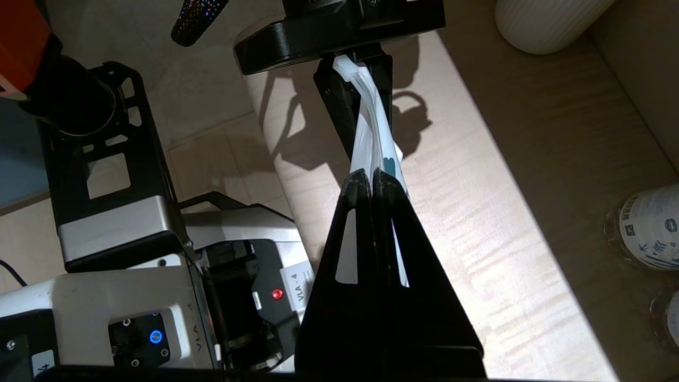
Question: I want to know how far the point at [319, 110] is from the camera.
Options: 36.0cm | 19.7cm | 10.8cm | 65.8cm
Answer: 36.0cm

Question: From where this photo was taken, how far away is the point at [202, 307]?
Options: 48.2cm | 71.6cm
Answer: 48.2cm

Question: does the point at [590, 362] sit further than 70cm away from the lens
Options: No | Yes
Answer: No

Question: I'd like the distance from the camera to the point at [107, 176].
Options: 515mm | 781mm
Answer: 515mm

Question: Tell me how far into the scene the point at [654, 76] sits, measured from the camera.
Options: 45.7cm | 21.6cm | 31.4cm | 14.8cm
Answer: 31.4cm

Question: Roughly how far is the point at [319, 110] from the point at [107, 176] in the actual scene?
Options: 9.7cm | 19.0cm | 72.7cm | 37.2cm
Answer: 37.2cm

